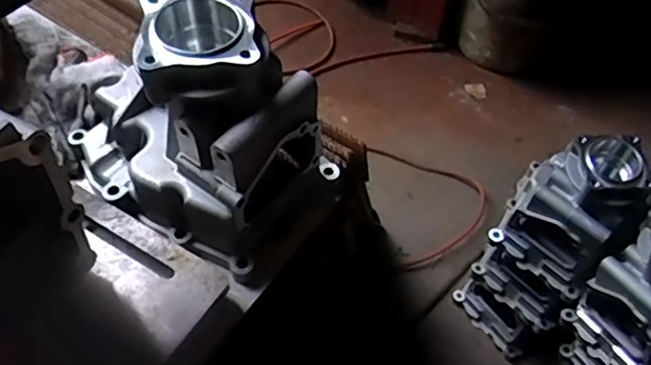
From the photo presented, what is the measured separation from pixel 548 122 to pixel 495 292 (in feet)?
2.161

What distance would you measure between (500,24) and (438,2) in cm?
16.5

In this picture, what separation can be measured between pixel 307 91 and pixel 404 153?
3.060 ft

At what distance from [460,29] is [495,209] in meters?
0.510

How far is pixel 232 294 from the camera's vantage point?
0.536 meters

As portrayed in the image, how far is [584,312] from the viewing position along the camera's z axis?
2.678 ft

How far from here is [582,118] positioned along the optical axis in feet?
4.815

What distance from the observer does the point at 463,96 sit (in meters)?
1.471

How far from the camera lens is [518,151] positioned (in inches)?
56.11

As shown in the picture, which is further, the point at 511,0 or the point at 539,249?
the point at 511,0

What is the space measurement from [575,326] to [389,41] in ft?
3.161

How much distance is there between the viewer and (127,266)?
0.515 metres

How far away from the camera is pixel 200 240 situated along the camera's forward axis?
0.546 meters

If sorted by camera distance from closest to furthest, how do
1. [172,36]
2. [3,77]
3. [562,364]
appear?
[172,36] < [3,77] < [562,364]

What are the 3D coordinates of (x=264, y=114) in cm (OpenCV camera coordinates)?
(-4.9, -5.4, 46.4)

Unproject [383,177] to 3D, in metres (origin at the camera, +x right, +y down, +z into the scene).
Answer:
(0.129, -0.012, 1.290)

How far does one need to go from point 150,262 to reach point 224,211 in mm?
86

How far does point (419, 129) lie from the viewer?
4.671ft

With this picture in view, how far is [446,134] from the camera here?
142.4cm

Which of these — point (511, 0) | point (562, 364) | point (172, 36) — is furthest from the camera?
point (511, 0)

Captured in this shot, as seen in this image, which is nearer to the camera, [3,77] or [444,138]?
[3,77]

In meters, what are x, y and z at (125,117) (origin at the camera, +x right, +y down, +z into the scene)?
(-0.190, -0.062, 0.553)

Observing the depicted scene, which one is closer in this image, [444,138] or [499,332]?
[499,332]
